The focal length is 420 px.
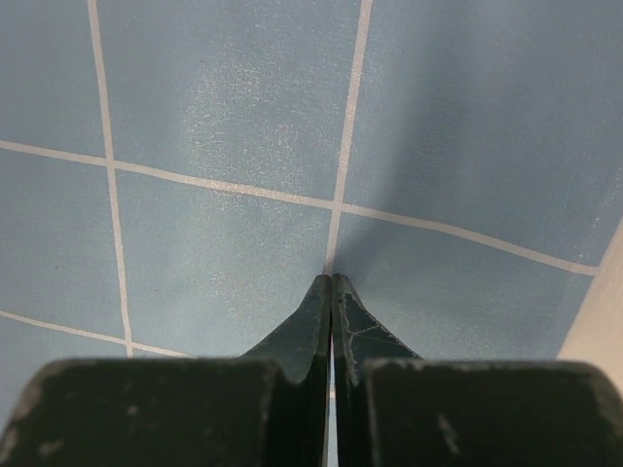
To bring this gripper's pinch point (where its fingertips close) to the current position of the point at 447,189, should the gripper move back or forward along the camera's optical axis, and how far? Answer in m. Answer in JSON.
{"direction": "back", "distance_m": 0.019}

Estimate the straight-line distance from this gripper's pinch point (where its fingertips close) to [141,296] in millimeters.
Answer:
81

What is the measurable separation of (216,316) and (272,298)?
0.027 m

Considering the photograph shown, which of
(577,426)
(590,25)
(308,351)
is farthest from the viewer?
(590,25)

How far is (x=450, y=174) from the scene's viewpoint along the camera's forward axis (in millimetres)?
128

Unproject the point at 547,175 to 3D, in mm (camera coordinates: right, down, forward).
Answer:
(71, -17, 122)

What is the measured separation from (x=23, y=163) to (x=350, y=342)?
0.479 feet

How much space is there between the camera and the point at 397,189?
0.134m

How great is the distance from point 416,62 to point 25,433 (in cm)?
11.8

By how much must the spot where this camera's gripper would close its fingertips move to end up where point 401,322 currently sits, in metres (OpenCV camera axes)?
(0.026, 0.016, 0.004)

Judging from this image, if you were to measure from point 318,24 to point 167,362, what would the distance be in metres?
0.110

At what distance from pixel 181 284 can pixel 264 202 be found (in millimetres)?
52

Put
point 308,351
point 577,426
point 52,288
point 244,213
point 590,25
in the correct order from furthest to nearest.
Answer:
point 52,288 > point 244,213 > point 590,25 > point 308,351 > point 577,426

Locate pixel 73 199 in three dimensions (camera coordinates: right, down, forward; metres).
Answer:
(-0.090, -0.013, 0.164)

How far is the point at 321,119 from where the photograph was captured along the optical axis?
13.0cm

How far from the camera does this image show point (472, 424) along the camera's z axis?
0.031m

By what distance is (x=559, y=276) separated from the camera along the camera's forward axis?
134mm

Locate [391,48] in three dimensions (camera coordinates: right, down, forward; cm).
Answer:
(2.3, -5.2, 11.7)

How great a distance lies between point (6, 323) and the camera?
199 millimetres

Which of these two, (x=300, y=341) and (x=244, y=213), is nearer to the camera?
(x=300, y=341)

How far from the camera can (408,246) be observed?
0.463 feet

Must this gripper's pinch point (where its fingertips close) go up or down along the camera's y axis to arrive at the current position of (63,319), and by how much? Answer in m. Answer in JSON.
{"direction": "down", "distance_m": 0.021}

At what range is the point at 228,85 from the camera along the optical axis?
132 mm

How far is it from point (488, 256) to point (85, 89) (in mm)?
145

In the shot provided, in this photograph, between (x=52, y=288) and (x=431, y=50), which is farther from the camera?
(x=52, y=288)

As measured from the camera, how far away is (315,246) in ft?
0.488

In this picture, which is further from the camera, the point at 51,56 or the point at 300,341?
the point at 51,56
